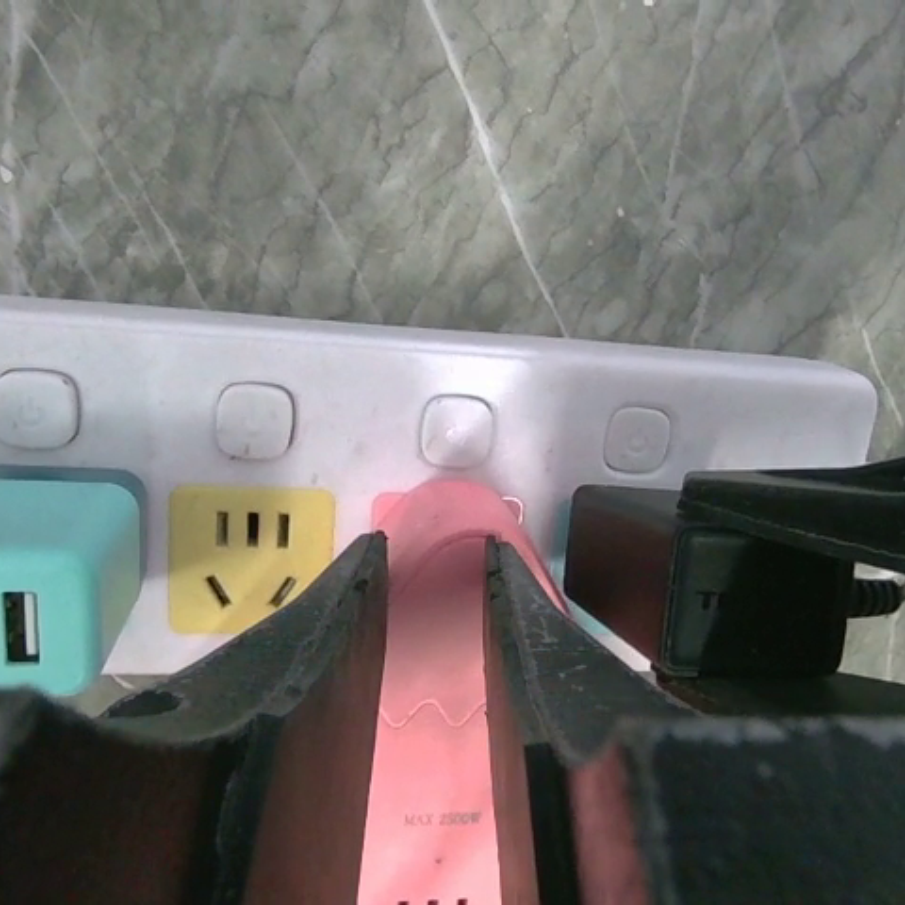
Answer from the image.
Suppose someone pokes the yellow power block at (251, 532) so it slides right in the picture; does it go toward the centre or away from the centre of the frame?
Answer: Toward the centre
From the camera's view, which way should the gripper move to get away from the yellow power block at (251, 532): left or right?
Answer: Right
